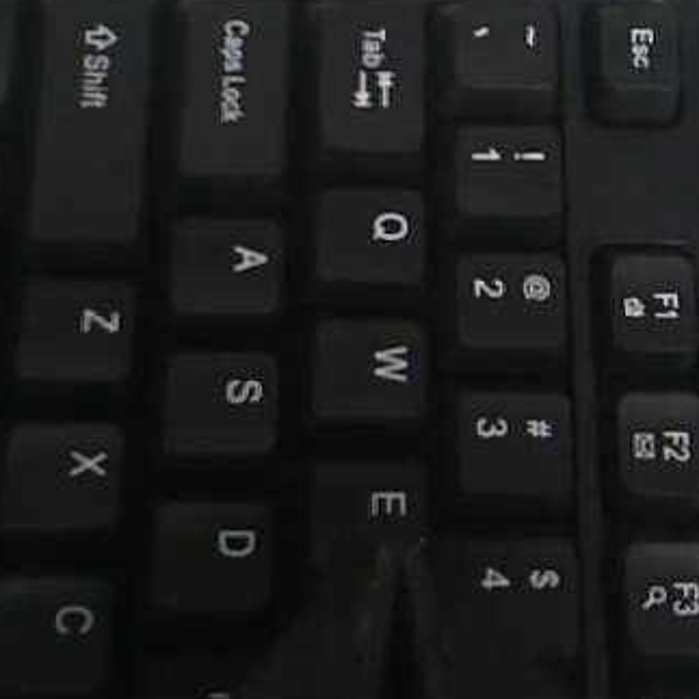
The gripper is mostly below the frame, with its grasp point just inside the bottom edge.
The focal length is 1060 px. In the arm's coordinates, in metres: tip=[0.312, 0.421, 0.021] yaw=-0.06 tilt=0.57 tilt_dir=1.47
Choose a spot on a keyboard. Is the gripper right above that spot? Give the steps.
Keyboard: at (165, 284)
Spot straight below the gripper: (392, 670)
Gap right in the image ≈ -0.031 m
Gap up in the image ≈ 0.048 m
Image right, in the arm's axes = (cos(yaw), sin(yaw)) = (cos(-0.06), sin(-0.06)) = (0.998, -0.060)
Image up, in the arm's axes = (-sin(yaw), cos(yaw)) = (0.060, 0.998)
Move = gap right × image right + gap up × image up = -0.031 × (0.998, -0.060) + 0.048 × (0.060, 0.998) = (-0.028, 0.050) m
New position = tip + move = (0.312, 0.421) + (-0.028, 0.050) = (0.284, 0.471) m
Length of the move = √((-0.028)² + 0.050²) = 0.057 m
Lined up (within 0.02 m)? 0.057 ≥ 0.02, so no
